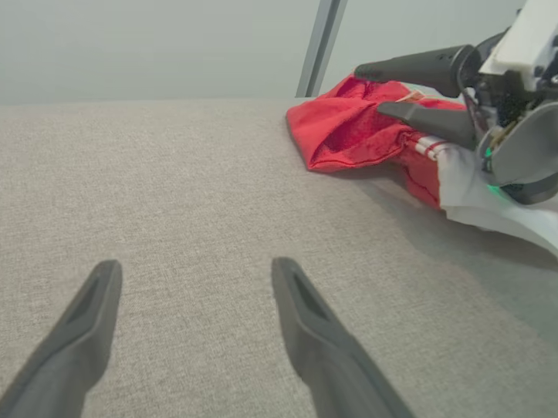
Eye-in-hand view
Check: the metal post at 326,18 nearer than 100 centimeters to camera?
Yes.
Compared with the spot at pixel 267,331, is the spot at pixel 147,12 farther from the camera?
Yes.
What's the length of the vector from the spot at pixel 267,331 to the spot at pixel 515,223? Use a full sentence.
The segment joining the spot at pixel 267,331 and the spot at pixel 515,223 has a length of 18.2 centimeters.
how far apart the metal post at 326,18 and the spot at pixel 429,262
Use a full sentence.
A straight line from the metal post at 326,18 to the spot at pixel 429,262 would be 66.9 centimeters long.
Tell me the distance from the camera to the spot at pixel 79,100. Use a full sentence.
From the viewpoint of this photo, the spot at pixel 79,100 is 62.3 centimeters away.
